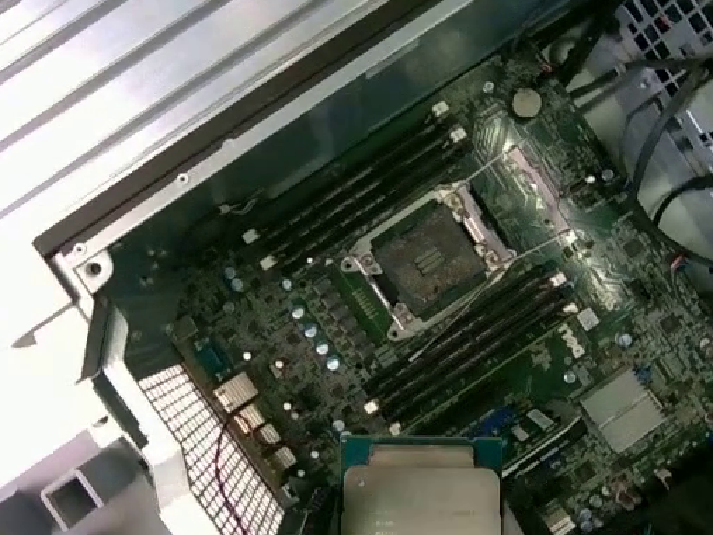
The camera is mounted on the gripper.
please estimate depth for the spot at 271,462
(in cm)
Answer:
~35.7 centimetres.
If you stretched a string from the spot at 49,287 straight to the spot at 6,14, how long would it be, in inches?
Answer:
~11.1 inches.
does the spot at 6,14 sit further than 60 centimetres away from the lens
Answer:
No.
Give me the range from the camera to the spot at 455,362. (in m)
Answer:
~0.371 metres.
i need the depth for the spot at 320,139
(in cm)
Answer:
~31.1 centimetres.
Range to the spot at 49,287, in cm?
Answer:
~22.7 centimetres.
